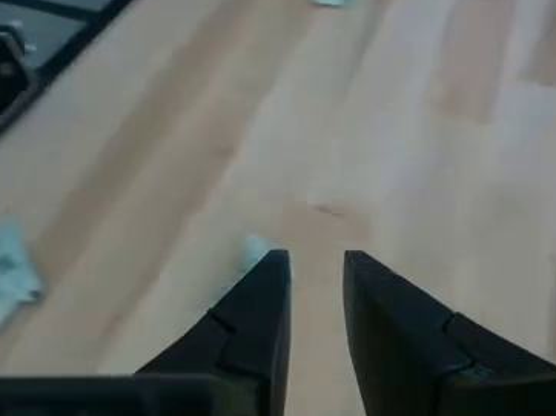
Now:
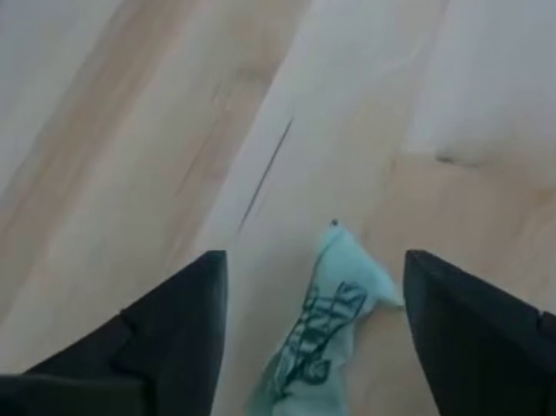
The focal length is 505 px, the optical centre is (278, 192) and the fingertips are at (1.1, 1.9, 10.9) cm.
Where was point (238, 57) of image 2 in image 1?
[213, 142]
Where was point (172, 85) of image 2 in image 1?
[172, 154]
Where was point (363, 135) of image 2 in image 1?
[278, 191]
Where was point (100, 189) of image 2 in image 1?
[124, 208]
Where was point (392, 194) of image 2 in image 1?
[288, 222]
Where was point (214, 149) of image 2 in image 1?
[196, 192]
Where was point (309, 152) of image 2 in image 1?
[247, 198]
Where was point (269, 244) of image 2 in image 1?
[221, 244]
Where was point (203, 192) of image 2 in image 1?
[187, 214]
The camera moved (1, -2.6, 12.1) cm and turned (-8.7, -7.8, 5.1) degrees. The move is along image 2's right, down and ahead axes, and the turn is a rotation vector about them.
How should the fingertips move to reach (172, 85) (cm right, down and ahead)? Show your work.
Match in image 1: (172, 154)
Lens distortion: small
Without the rotation = (172, 154) rotated by (8.7, 7.8, -5.1) degrees = (234, 84)
Parallax in x = 234 − 172 = 62 px
Pixels from centre = 234 − 278 = -44 px
Depth = (focal length × move right − pixels from centre × move ahead) ÷ parallax = (505 × 1 − (-44) × 12.1) ÷ 62 = (505 − (-532.4)) ÷ 62 = 1037.4 ÷ 62 = 16.7 cm
Right of the camera = (x − centre x) × depth ÷ focal length = (172 − 278) × 16.7 ÷ 505 = -3.5 cm
Down from the camera = (y − centre y) × depth ÷ focal length = (85 − 192) × 16.7 ÷ 505 = -3.5 cm
Offset = (right, down, depth) − fingertips = (-3.5, -3.5, 16.7) − (1.1, 1.9, 10.9) = (-4.6, -5.4, 5.8) cm
Between the fingers? no
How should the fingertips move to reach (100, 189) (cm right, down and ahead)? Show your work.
Match in image 1: (124, 208)
Lens distortion: small
Without the rotation = (124, 208) rotated by (8.7, 7.8, -5.1) degrees = (195, 142)
Parallax in x = 195 − 100 = 95 px
Pixels from centre = 195 − 278 = -83 px
Depth = (focal length × move right − pixels from centre × move ahead) ÷ parallax = (505 × 1 − (-83) × 12.1) ÷ 95 = (505 − (-1004.3)) ÷ 95 = 1509.3 ÷ 95 = 15.9 cm
Right of the camera = (x − centre x) × depth ÷ focal length = (100 − 278) × 15.9 ÷ 505 = -5.6 cm
Down from the camera = (y − centre y) × depth ÷ focal length = (189 − 192) × 15.9 ÷ 505 = -0.1 cm
Offset = (right, down, depth) − fingertips = (-5.6, -0.1, 15.9) − (1.1, 1.9, 10.9) = (-6.7, -2.0, 5.0) cm
Between the fingers? no
